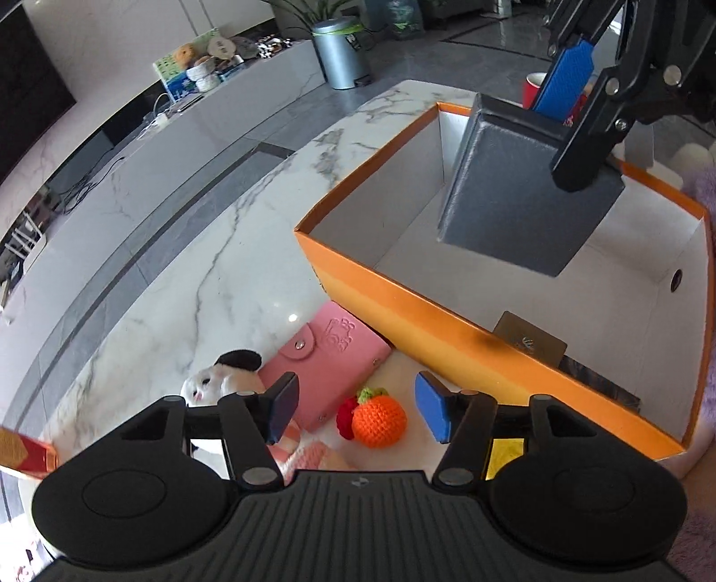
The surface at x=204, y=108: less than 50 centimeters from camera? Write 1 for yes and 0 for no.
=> 0
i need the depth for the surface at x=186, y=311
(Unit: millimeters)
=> about 382 millimeters
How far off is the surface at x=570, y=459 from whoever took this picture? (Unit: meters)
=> about 0.06 meters
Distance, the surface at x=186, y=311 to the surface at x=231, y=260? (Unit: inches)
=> about 3 inches
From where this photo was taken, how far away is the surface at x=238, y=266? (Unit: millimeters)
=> about 400 millimeters
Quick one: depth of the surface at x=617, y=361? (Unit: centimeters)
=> about 23 centimeters
